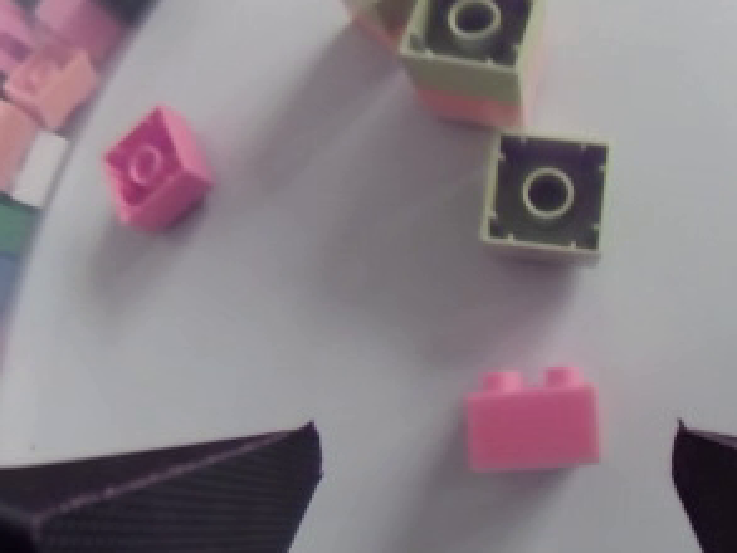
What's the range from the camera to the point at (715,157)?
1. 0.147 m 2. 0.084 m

1

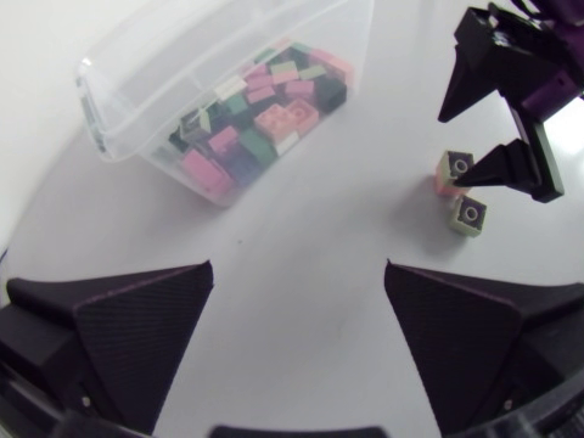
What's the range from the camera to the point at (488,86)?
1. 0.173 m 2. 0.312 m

1

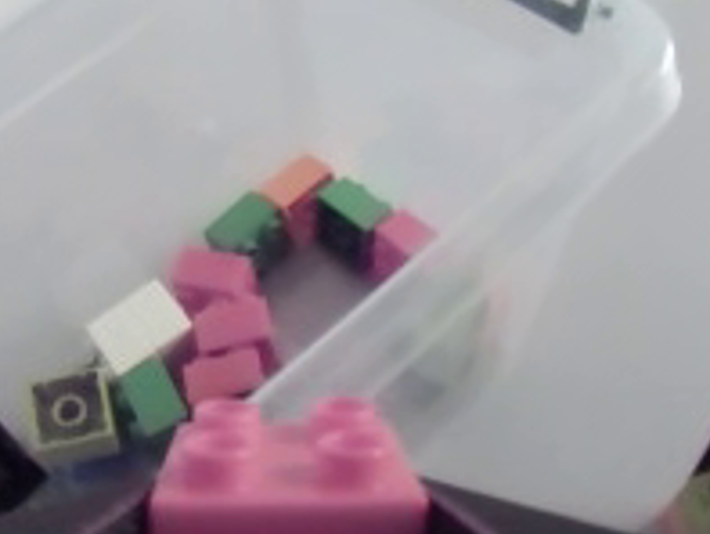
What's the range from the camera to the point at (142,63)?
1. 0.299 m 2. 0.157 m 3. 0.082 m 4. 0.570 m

1

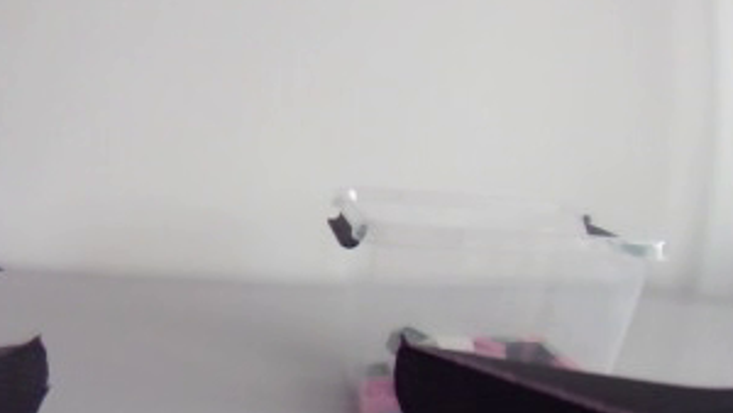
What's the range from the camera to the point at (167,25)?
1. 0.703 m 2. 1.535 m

1

